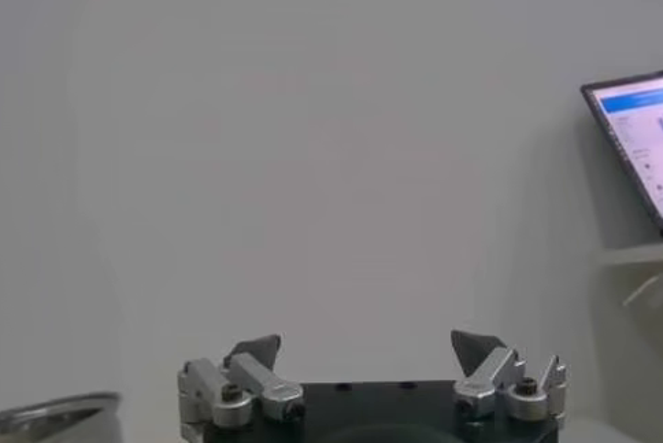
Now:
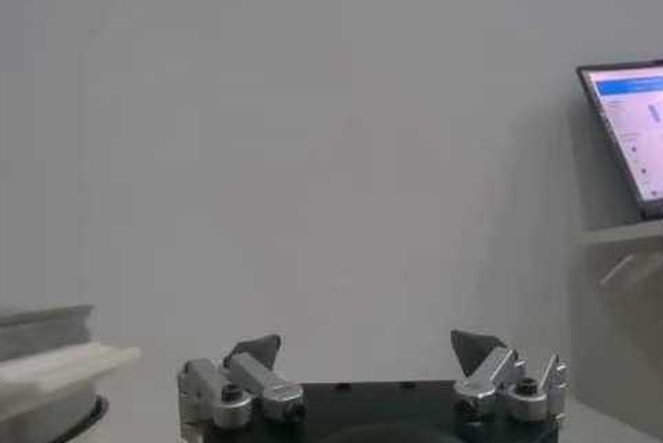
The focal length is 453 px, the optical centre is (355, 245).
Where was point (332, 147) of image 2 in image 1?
[341, 188]
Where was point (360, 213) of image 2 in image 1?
[375, 252]
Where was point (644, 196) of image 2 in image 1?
[662, 214]
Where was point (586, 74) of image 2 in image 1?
[591, 93]
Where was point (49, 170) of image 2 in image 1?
[64, 236]
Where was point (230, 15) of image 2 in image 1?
[230, 67]
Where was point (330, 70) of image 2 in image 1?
[333, 112]
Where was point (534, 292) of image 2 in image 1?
[558, 316]
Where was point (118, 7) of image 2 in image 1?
[119, 70]
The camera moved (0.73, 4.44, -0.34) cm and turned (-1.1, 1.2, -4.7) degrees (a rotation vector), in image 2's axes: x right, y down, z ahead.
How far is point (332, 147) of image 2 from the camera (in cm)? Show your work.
Same point in image 1: (341, 188)
Lens distortion: small
Without the rotation = (341, 188) rotated by (1.1, -1.2, 4.7) degrees = (337, 178)
Shift in y = 178 − 147 = 31 px
Pixels from centre = 178 − 245 = -67 px
Depth = (focal length × move down − pixels from centre × move ahead) ÷ shift = (453 × 4.44 − (-67) × (-0.34)) ÷ 31 = (2011.32 − 22.78) ÷ 31 = 1988.54 ÷ 31 = 64.1 cm
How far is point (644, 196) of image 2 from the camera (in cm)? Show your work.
Same point in image 1: (662, 214)
Lens distortion: small
Without the rotation = (662, 214) rotated by (1.1, -1.2, 4.7) degrees = (650, 230)
Shift in y = 230 − 196 = 34 px
Pixels from centre = 230 − 245 = -15 px
Depth = (focal length × move down − pixels from centre × move ahead) ÷ shift = (453 × 4.44 − (-15) × (-0.34)) ÷ 34 = (2011.32 − 5.1) ÷ 34 = 2006.22 ÷ 34 = 59.0 cm
